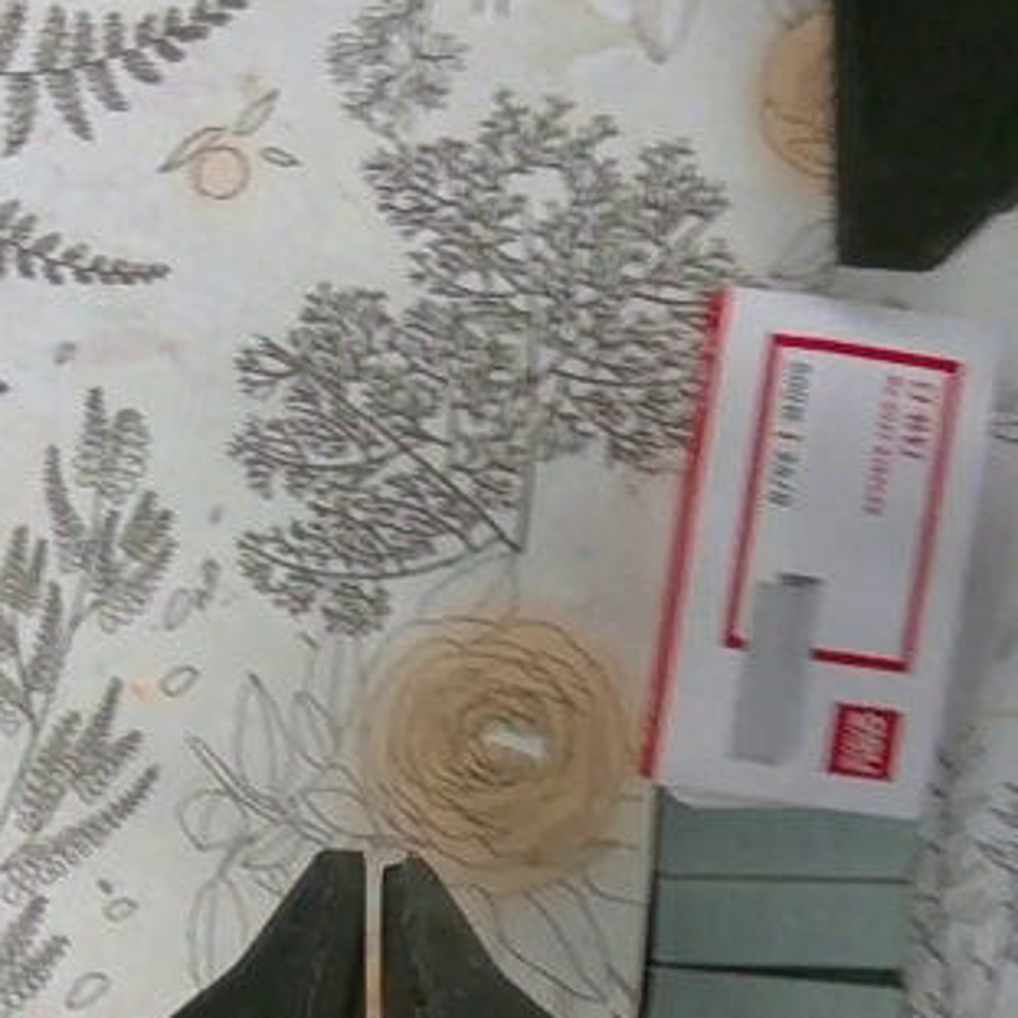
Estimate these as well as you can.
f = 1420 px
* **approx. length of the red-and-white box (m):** 0.068
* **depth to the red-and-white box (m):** 0.190
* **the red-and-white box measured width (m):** 0.039
